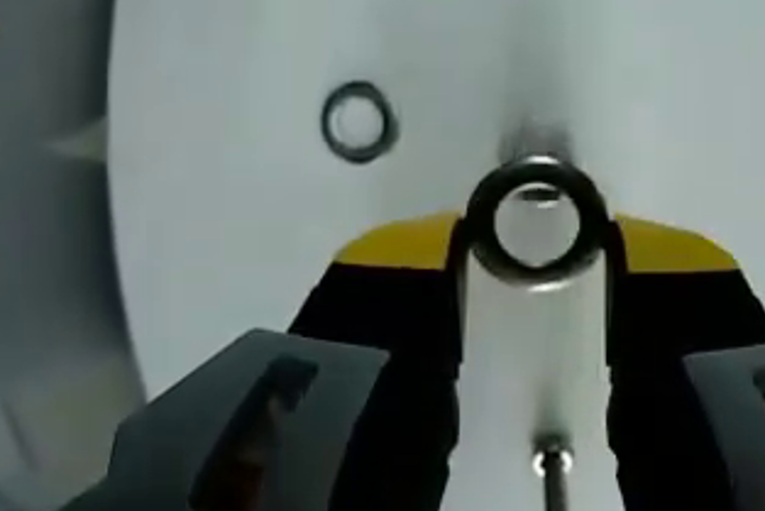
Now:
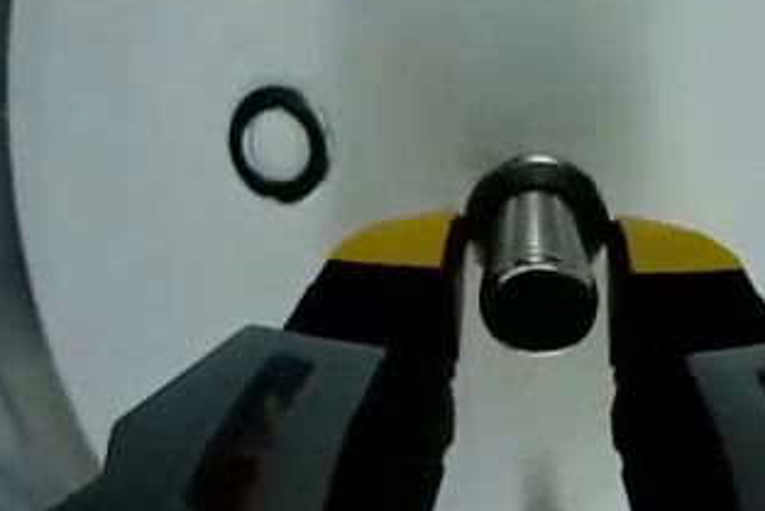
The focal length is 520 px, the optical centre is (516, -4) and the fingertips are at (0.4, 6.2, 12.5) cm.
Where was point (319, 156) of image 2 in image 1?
[389, 129]
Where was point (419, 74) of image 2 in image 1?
[459, 72]
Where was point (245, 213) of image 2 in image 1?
[326, 175]
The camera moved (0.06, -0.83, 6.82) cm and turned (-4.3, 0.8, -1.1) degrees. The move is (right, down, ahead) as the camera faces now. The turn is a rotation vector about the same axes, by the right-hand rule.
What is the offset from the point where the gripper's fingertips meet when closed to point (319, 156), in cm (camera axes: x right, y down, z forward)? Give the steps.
Same point in image 1: (389, 129)
Lens distortion: too large to triangulate
Depth by eye ≈ 13.6 cm
Right of the camera ≈ -5.6 cm
Down from the camera ≈ 4.6 cm
From the fingertips = (right, down, depth) − fingertips = (-5.6, 4.6, 13.6) − (0.4, 6.2, 12.5) = (-6.0, -1.6, 1.1) cm
Would closing now pinch that exact spot? no
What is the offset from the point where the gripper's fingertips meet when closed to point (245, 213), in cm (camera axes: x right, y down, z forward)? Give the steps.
Same point in image 1: (326, 175)
Lens distortion: too large to triangulate
Depth by eye ≈ 13.3 cm
Right of the camera ≈ -8.3 cm
Down from the camera ≈ 6.6 cm
From the fingertips = (right, down, depth) − fingertips = (-8.3, 6.6, 13.3) − (0.4, 6.2, 12.5) = (-8.7, 0.4, 0.8) cm
Would closing now pinch that exact spot? no
